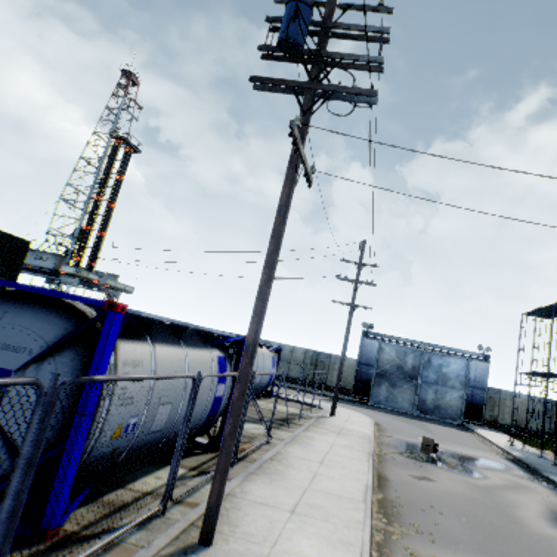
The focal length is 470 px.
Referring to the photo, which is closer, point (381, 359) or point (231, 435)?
point (231, 435)

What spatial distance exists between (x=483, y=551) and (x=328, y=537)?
12.2 feet

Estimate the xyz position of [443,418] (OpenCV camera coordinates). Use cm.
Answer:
(1472, 1215, 4150)

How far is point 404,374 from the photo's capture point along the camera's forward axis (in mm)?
42830

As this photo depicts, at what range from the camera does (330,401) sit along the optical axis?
37760mm

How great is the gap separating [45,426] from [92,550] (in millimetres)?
2232

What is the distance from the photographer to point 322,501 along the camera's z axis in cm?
1033

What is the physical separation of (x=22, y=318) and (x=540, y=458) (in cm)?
2759

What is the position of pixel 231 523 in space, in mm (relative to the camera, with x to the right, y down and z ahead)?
(-708, 3937, 8184)

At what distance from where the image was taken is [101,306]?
7006 mm

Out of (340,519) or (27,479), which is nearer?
(27,479)

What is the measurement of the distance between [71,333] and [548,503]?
635 inches

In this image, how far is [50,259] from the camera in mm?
56379

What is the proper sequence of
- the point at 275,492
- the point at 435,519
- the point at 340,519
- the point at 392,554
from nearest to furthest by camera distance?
the point at 392,554
the point at 340,519
the point at 275,492
the point at 435,519

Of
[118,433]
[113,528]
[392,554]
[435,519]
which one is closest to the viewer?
[113,528]

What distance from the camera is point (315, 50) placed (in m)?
8.23

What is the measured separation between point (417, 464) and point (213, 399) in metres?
9.94

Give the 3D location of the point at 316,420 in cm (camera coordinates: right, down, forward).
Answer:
(197, 663, 2311)

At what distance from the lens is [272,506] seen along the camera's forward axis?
9445 mm

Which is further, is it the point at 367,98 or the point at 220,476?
the point at 367,98

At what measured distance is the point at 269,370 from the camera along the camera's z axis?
2661 cm

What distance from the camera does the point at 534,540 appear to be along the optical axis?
439 inches

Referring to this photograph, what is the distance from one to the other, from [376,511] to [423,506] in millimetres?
2105
